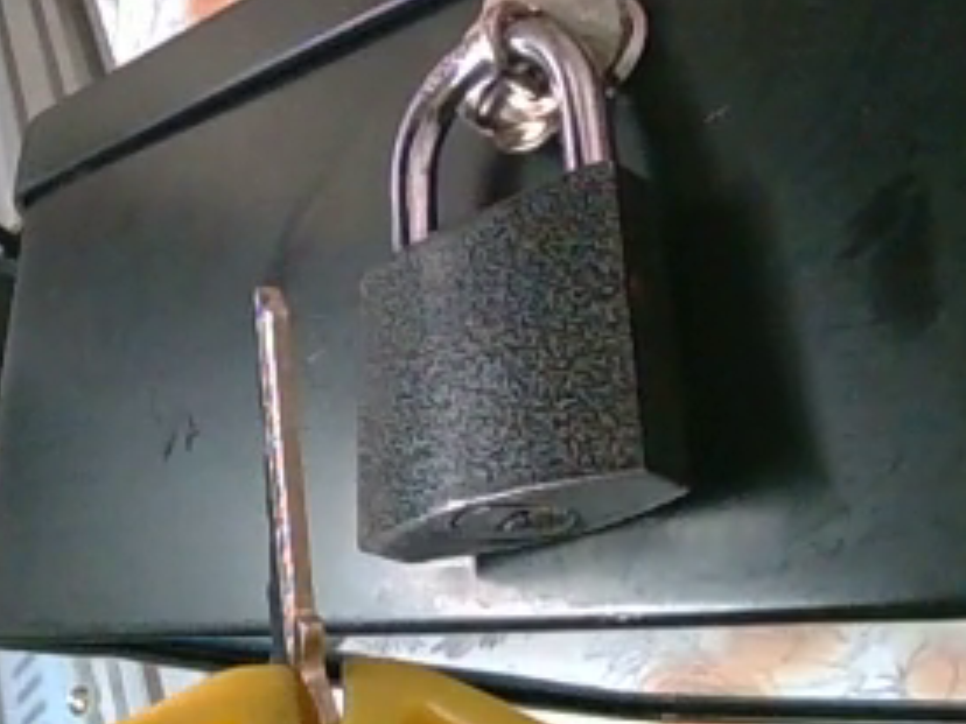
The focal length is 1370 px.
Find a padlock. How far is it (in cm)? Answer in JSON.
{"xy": [519, 365], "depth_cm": 11.4}
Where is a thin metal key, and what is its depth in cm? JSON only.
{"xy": [295, 627], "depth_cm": 9.0}
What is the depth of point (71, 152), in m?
0.217
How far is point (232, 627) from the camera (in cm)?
15.3
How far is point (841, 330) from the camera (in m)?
0.107
